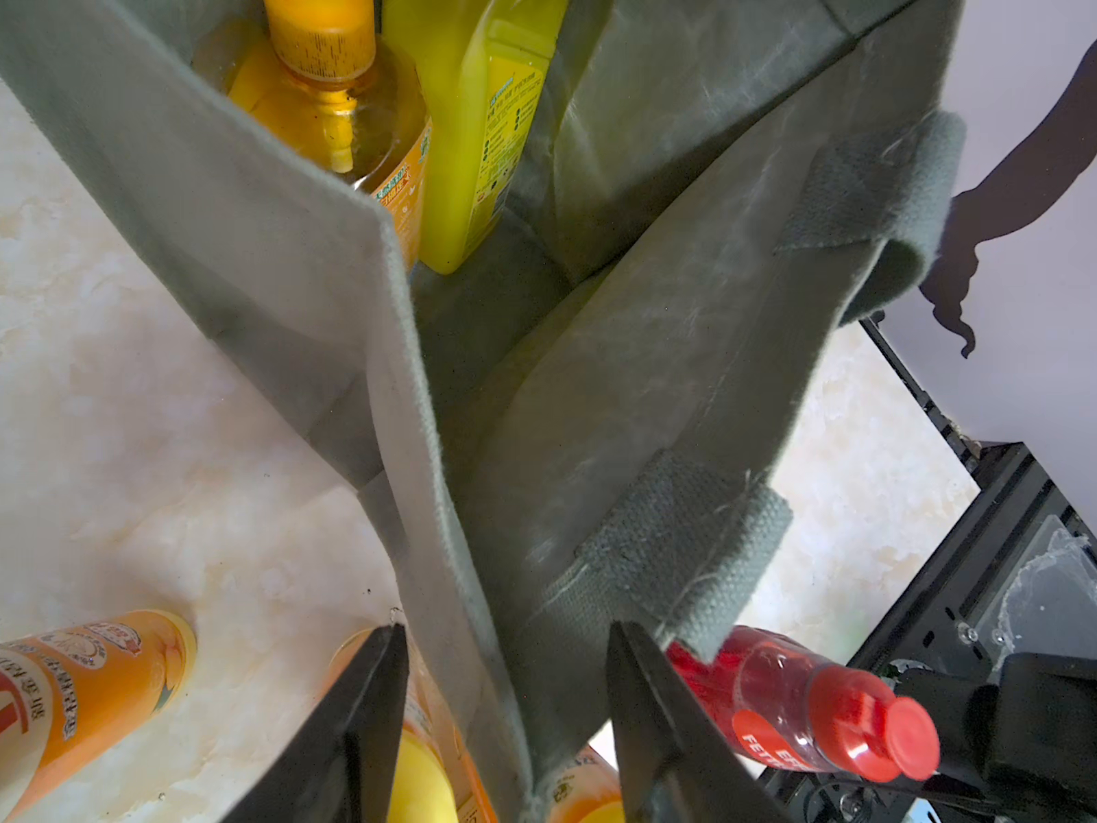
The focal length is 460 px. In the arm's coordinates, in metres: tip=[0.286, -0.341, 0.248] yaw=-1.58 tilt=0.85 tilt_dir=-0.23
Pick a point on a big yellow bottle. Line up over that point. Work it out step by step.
Big yellow bottle: at (481, 46)
Spot straight below the gripper: (421, 600)
Offset right in the image: about 0.001 m
Offset up in the image: about 0.227 m
Image right, in the arm's axes = (cos(yaw), sin(yaw)) = (cos(-1.58), sin(-1.58)) = (-0.009, -1.000)
Image up, in the arm's axes = (-sin(yaw), cos(yaw)) = (1.000, -0.009)
Move = offset right * image right + offset up * image up = 0.001 * (-0.009, -1.000) + 0.227 * (1.000, -0.009) = (0.227, -0.003) m
New position = tip + move = (0.286, -0.341) + (0.227, -0.003) = (0.513, -0.344) m
Distance to move = sqrt(0.227^2 + (-0.003)^2) = 0.227 m
Lined up before moving (within 0.02 m)? 0.227 >= 0.02, so no
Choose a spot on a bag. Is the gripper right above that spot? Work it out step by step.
Bag: at (683, 156)
Spot straight below the gripper: (421, 600)
Offset right in the image: about 0.102 m
Offset up in the image: about 0.195 m
Image right, in the arm's axes = (cos(yaw), sin(yaw)) = (cos(-1.58), sin(-1.58)) = (-0.009, -1.000)
Image up, in the arm's axes = (-sin(yaw), cos(yaw)) = (1.000, -0.009)
Move = offset right * image right + offset up * image up = 0.102 * (-0.009, -1.000) + 0.195 * (1.000, -0.009) = (0.194, -0.104) m
New position = tip + move = (0.286, -0.341) + (0.194, -0.104) = (0.480, -0.445) m
Distance to move = sqrt(0.194^2 + (-0.104)^2) = 0.220 m
Lined up (within 0.02 m)? 0.220 >= 0.02, so no
